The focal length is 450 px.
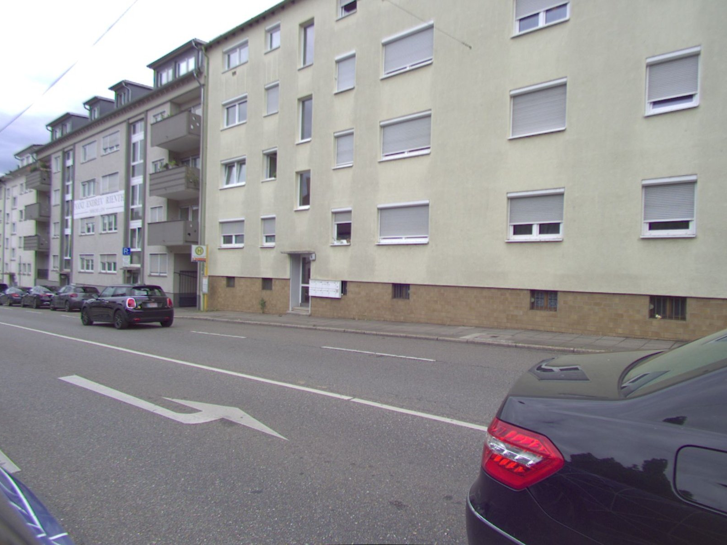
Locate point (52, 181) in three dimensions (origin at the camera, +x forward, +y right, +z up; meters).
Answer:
(40.83, -27.20, 7.78)

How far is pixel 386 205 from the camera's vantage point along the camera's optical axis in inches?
628

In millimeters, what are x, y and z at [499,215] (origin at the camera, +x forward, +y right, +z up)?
(13137, 3984, 1635)

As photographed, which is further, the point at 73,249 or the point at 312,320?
the point at 73,249

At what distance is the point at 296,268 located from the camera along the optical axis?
1946cm

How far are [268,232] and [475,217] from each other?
10335 mm

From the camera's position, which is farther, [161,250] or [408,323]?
[161,250]

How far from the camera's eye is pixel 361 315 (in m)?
16.7

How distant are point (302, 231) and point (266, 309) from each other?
402 cm

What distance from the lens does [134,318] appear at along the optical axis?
1426 centimetres

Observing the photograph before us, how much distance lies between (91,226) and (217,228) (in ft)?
58.0

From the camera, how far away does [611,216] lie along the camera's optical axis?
36.7 ft

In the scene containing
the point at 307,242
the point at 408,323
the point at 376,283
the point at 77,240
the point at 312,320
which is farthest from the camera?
the point at 77,240

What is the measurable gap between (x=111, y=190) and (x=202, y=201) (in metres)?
12.8

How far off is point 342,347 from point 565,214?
685 cm

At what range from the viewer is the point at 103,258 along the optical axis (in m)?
33.3

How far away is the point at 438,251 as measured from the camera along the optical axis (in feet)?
47.6

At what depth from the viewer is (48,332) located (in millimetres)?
13823

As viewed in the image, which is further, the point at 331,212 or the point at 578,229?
the point at 331,212

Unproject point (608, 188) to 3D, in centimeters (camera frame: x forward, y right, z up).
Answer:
(1123, 620, 207)

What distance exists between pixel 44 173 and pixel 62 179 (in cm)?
326

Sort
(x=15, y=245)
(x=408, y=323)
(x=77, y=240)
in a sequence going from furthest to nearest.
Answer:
(x=15, y=245) > (x=77, y=240) > (x=408, y=323)

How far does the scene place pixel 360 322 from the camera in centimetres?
1627
